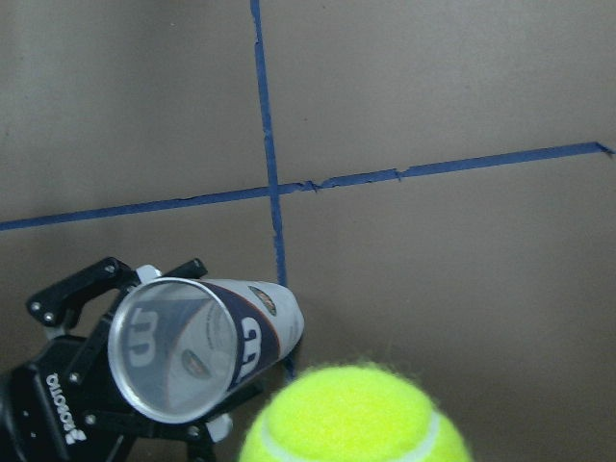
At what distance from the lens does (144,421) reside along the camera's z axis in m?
0.24

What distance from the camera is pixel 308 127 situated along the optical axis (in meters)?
0.46

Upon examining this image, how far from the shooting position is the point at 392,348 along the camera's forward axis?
0.42m

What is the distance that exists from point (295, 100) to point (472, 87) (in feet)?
0.58

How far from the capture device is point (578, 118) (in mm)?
408

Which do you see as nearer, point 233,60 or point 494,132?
point 494,132

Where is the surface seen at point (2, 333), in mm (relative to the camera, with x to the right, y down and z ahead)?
(-353, 120, 510)

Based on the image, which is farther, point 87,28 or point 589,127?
point 87,28

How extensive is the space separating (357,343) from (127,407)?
23.5cm

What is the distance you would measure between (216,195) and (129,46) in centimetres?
20.7

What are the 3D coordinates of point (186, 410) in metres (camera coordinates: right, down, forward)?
(-0.067, 0.099, 0.243)

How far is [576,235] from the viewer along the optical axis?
1.315 ft

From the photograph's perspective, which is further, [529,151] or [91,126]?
[91,126]

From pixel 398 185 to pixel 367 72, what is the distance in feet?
0.40

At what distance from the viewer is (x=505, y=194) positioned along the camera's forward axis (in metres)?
0.42

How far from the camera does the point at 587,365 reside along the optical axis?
0.39 m

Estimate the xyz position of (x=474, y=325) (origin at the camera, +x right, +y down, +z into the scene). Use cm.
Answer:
(15.2, 8.9, 41.1)

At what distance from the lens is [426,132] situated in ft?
1.43

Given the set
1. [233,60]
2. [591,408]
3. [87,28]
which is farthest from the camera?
[87,28]

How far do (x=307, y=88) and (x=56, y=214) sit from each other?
32.0cm

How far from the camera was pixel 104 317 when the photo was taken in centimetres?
25.3

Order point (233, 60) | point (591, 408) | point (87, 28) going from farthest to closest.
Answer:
point (87, 28) → point (233, 60) → point (591, 408)

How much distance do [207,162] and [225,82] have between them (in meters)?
0.09
